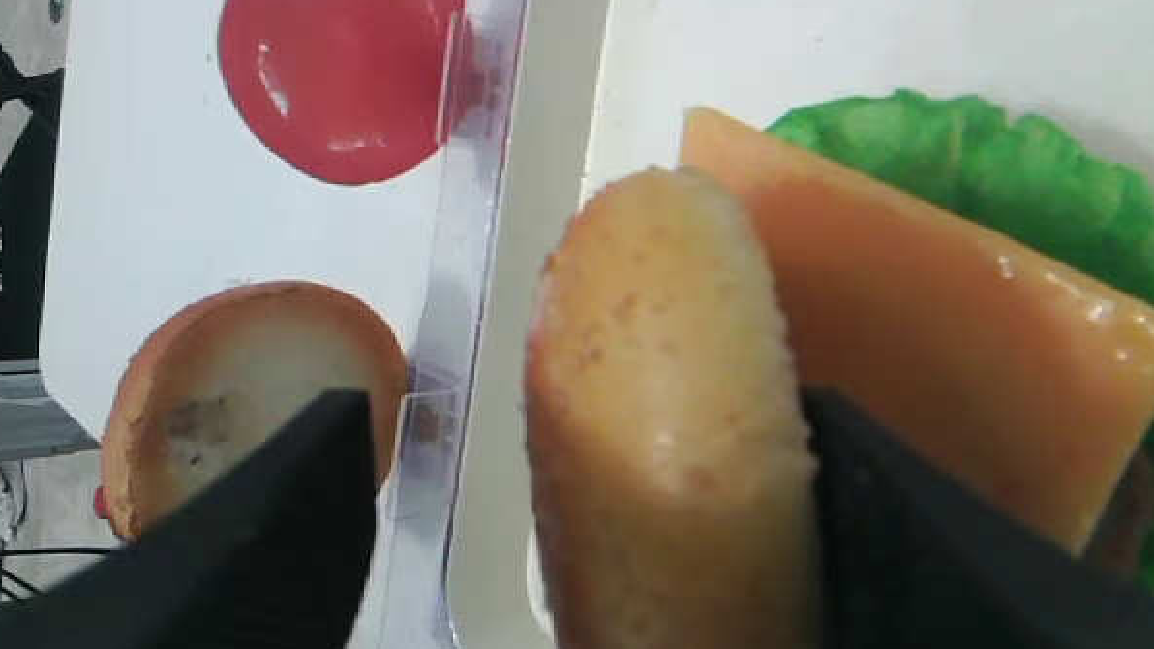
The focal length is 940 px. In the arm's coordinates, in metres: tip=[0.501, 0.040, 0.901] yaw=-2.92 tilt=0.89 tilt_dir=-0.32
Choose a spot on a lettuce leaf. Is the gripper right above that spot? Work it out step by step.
Lettuce leaf: at (1021, 179)
Where the gripper would land: (576, 450)
Error right in the image ≈ 0.021 m
Error up in the image ≈ 0.041 m
Image right, in the arm's axes = (cos(yaw), sin(yaw)) = (cos(-2.92), sin(-2.92)) = (-0.976, -0.220)
Image up, in the arm's axes = (-sin(yaw), cos(yaw)) = (0.220, -0.976)
Move = error right × image right + error up × image up = 0.021 × (-0.976, -0.220) + 0.041 × (0.220, -0.976) = (-0.011, -0.045) m
Goal = tip + move = (0.501, 0.040) + (-0.011, -0.045) = (0.490, -0.005) m
Length of the move = √((-0.011)² + (-0.045)²) = 0.046 m
Lined up (within 0.02 m)? 0.046 ≥ 0.02, so no
